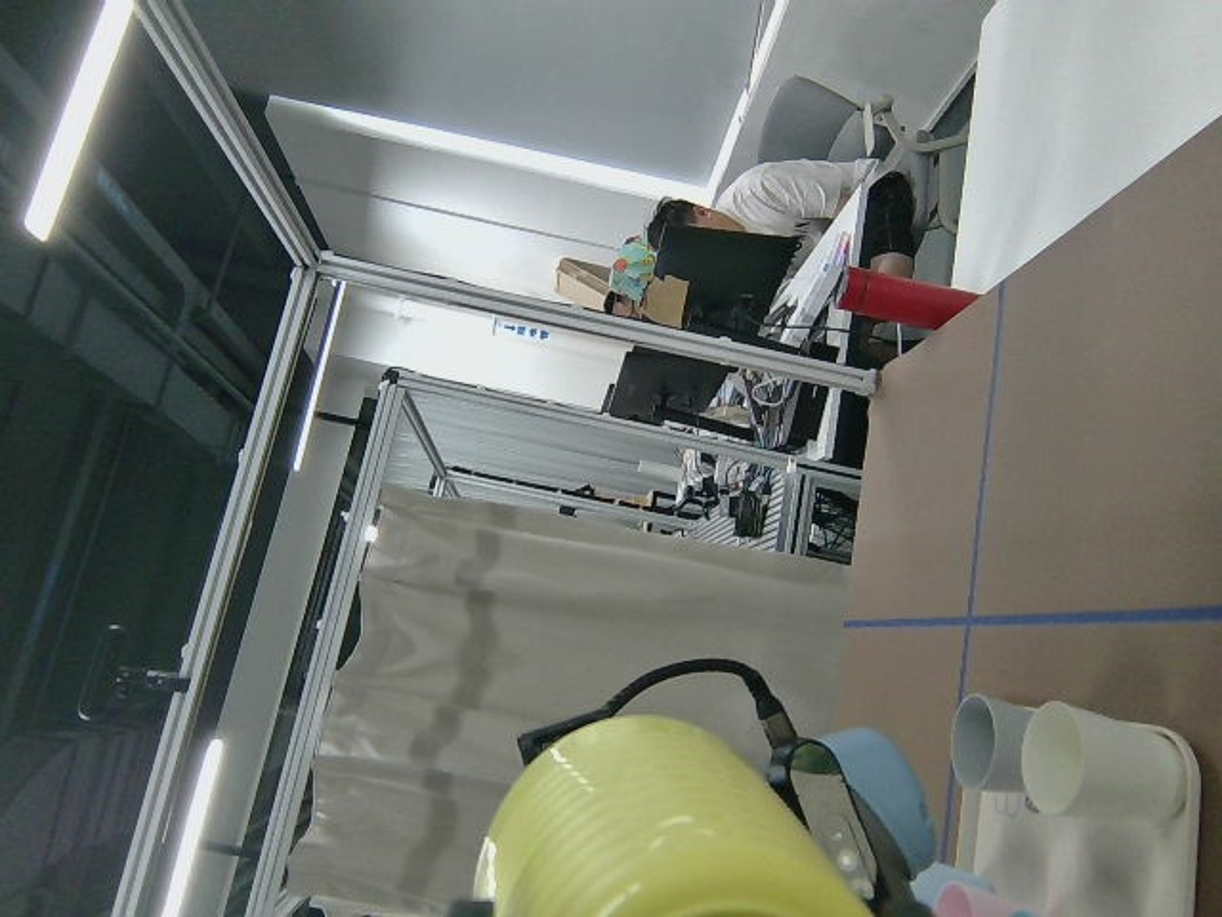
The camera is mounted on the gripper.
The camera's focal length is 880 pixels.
The cup at (1089, 763) has a width of 66 millimeters.
